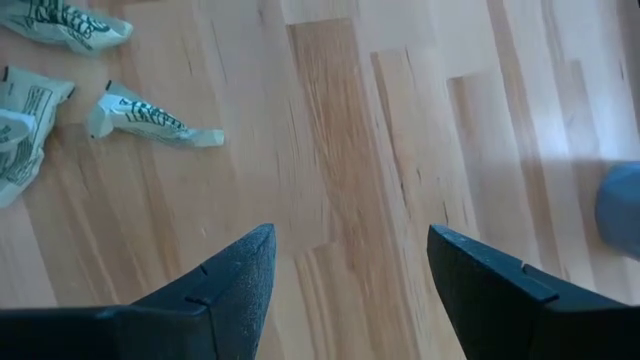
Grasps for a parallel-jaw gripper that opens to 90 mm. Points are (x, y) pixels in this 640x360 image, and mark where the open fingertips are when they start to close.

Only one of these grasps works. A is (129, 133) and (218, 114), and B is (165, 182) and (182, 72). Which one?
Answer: B

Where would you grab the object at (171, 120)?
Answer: [[165, 178], [181, 75]]

